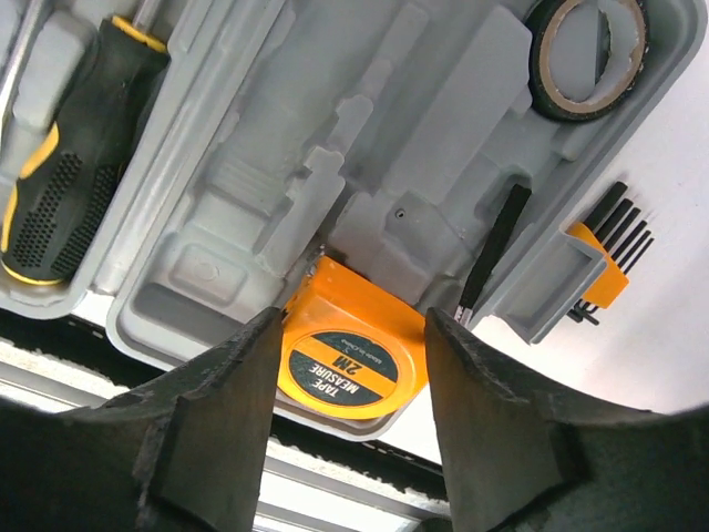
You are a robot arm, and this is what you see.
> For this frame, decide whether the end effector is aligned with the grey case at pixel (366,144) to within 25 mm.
no
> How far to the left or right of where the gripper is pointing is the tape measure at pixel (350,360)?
left: 1 mm
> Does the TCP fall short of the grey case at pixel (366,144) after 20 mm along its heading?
yes
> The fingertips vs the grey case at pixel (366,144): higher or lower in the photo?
lower
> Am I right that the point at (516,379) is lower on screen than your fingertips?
yes
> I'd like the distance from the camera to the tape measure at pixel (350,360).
approx. 157 mm
